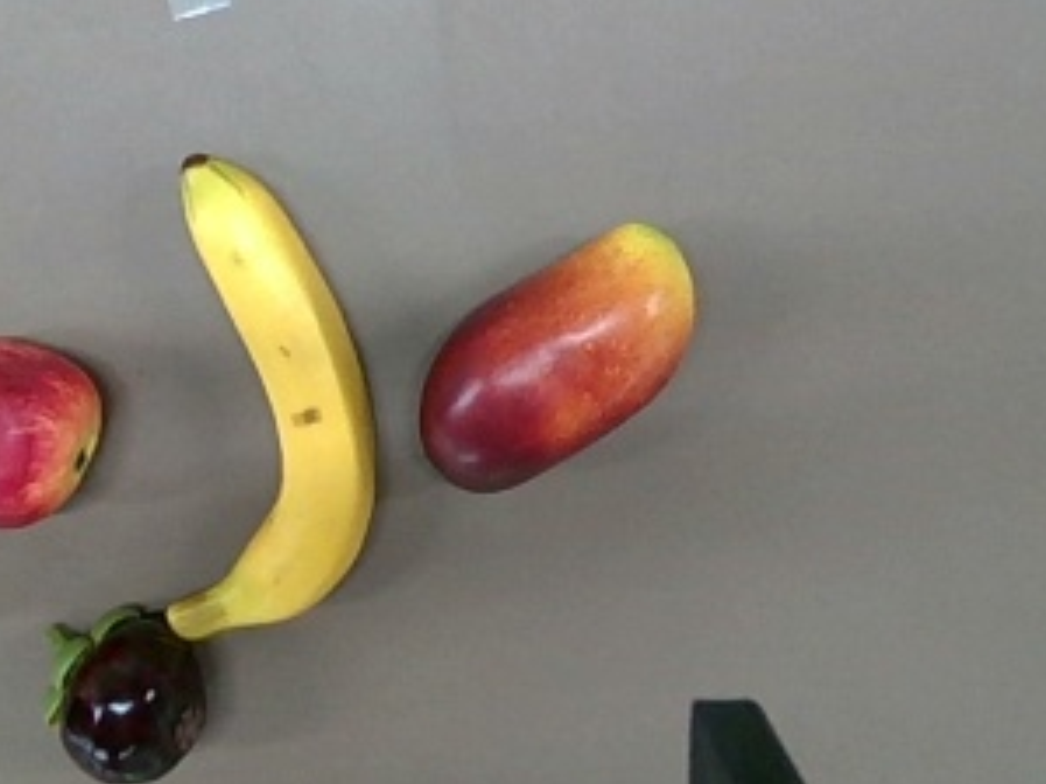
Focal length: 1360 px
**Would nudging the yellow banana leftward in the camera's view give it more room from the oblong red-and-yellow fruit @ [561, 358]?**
yes

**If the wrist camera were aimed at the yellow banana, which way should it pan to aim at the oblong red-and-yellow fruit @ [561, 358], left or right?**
right

